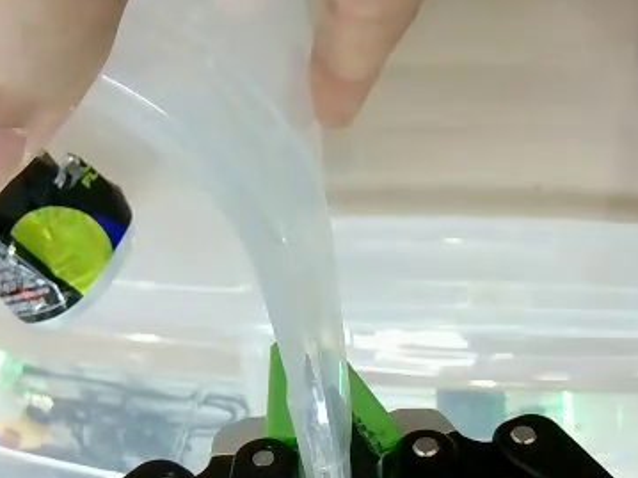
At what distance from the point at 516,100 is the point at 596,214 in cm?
9.5

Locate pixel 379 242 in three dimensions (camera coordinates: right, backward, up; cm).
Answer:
(3.6, -38.5, -0.2)

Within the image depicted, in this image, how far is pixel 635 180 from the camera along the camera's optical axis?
0.339 metres

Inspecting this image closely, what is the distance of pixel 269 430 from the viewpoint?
0.396 feet

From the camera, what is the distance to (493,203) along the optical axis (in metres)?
0.366

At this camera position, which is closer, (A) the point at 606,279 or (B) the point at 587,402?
(A) the point at 606,279

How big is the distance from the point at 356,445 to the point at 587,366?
1.300 ft

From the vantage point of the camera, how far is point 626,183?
342 millimetres

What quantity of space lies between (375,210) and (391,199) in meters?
0.013

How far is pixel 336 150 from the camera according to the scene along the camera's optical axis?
353 mm

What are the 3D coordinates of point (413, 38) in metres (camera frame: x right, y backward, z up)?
(0.046, -0.301, 0.097)

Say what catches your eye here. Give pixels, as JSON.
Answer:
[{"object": "silver can", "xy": [50, 244]}]

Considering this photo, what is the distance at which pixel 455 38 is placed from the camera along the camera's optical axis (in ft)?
0.976

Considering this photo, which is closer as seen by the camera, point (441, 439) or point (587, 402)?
point (441, 439)

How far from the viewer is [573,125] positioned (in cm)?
32.1

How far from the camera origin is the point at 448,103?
1.062 feet

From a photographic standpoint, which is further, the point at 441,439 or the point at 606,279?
the point at 606,279

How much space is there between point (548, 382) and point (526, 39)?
285 mm
